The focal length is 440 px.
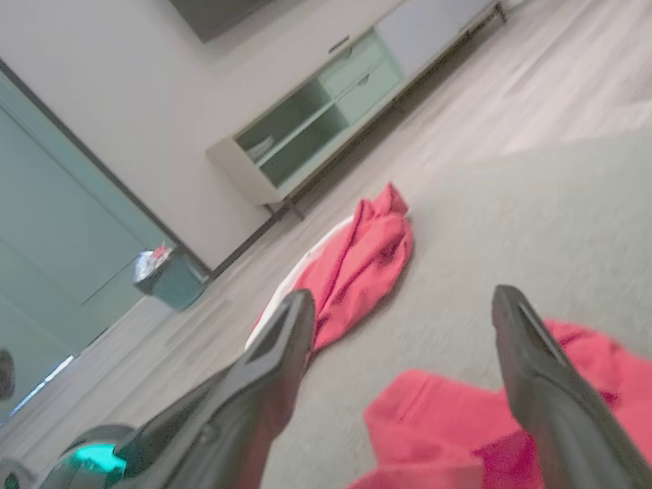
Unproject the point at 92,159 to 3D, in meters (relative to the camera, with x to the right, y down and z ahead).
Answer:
(-1.046, -0.383, 2.197)

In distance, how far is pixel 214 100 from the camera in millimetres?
2378

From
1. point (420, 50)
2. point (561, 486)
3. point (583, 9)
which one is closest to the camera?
point (561, 486)

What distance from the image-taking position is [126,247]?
3.05 m

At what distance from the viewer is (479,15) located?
8.922ft

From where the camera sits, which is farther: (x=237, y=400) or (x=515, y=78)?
(x=515, y=78)

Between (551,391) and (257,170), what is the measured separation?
2.17m

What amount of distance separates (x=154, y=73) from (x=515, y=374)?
2481mm

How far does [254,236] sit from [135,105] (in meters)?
0.83

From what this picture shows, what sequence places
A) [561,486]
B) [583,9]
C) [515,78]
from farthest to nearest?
1. [583,9]
2. [515,78]
3. [561,486]

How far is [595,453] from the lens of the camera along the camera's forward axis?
0.06m

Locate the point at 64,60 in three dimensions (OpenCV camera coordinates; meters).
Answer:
(-1.129, -0.799, 2.127)

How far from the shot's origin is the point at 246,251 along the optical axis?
251.8 centimetres

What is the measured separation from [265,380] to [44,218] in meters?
3.23

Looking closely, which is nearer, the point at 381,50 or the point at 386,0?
the point at 381,50

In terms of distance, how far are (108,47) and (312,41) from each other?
101.0 cm

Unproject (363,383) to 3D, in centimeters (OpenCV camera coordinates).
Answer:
(2.5, 9.4, 29.4)

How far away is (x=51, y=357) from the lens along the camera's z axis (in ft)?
9.71

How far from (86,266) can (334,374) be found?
302.9 cm

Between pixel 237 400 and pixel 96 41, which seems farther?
pixel 96 41

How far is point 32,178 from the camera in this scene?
2.82m

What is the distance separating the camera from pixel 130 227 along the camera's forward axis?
298.8 cm

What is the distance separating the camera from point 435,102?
236.1cm
